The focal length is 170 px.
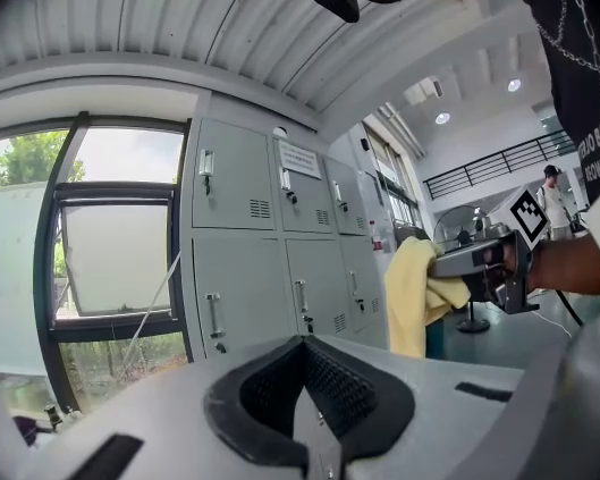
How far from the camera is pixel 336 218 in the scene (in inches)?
31.00

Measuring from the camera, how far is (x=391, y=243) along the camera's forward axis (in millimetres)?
2173

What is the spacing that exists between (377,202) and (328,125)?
1028 mm

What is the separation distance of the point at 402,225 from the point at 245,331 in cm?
250.9

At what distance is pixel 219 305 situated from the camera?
1.280 feet

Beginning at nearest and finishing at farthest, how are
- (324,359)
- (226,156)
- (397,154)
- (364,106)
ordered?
(324,359) < (226,156) < (364,106) < (397,154)

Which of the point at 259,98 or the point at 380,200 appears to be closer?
the point at 259,98

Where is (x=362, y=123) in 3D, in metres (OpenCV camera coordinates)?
(1.563, -2.987, 3.787)

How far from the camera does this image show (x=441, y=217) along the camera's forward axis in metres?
4.786

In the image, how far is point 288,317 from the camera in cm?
51.4

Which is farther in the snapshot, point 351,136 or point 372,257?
point 351,136

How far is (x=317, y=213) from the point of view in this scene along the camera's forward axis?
71.9 cm

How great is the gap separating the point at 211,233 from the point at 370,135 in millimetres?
4966

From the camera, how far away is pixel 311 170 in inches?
30.32

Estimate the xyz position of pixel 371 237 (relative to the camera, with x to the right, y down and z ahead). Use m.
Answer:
(0.424, -0.017, 0.973)

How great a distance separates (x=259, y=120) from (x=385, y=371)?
5.487 ft

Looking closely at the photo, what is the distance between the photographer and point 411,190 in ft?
16.508

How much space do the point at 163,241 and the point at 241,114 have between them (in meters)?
1.130

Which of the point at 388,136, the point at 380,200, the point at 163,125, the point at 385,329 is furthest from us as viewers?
the point at 388,136

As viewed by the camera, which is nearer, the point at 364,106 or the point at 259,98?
the point at 259,98

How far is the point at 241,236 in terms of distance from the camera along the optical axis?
0.494 metres

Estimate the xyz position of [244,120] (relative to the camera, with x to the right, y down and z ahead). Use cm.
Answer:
(-43.7, -95.1, 118.9)

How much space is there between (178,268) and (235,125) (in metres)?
0.837
